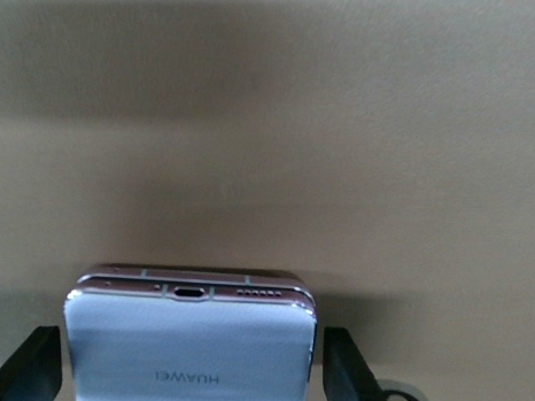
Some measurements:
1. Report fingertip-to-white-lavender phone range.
I'd put it at 34 millimetres.
